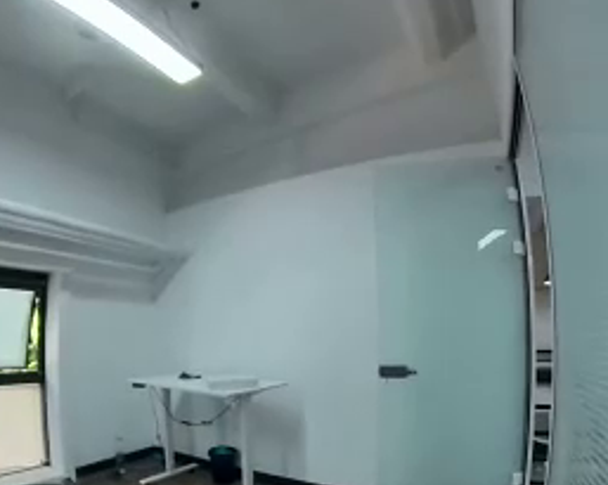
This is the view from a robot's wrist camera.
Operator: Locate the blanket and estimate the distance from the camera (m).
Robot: I can't tell, because I don't see any blanket.
